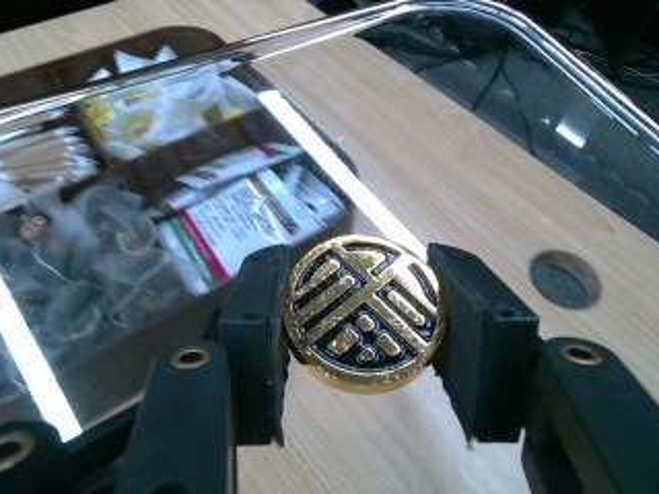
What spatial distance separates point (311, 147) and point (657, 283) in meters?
0.264

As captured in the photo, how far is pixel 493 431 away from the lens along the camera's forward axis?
0.075 metres

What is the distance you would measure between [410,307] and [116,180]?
0.257 metres

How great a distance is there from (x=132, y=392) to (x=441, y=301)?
22.6 centimetres

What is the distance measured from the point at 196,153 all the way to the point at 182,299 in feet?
0.432

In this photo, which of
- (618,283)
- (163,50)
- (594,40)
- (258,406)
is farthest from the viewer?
(594,40)

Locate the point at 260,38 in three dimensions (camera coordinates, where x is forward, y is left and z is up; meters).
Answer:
(0.448, 0.070, 0.211)

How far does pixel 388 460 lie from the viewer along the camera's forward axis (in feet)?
0.801

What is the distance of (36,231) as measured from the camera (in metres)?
0.247

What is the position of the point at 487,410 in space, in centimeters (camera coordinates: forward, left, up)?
(7.4, -2.6, -2.7)

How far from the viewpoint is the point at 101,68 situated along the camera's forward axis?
1.169ft

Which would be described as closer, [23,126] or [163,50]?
[23,126]

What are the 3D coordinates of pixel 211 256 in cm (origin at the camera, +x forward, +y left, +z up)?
(25.8, 6.9, -0.5)

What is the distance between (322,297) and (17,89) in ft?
1.200

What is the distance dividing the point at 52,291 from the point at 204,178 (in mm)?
111

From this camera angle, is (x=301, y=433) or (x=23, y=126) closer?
(x=301, y=433)

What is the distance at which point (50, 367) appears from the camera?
0.687ft

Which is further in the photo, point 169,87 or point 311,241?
point 169,87

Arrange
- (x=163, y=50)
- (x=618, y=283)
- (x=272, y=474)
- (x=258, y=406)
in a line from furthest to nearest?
(x=163, y=50) > (x=618, y=283) > (x=272, y=474) > (x=258, y=406)

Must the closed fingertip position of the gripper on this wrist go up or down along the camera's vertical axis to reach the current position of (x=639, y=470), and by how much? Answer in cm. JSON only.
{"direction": "down", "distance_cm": 1.7}

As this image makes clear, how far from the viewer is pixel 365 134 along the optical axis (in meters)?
0.400

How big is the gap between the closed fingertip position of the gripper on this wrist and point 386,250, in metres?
0.023

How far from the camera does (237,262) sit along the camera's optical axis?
10.08 inches

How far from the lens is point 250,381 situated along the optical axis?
71 millimetres

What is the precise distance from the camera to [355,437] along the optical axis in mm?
250

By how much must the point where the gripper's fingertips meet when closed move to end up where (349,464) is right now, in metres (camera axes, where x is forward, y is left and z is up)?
(0.129, -0.004, -0.111)

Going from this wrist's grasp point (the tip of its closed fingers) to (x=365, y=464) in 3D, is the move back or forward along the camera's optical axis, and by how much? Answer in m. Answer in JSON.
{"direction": "forward", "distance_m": 0.130}
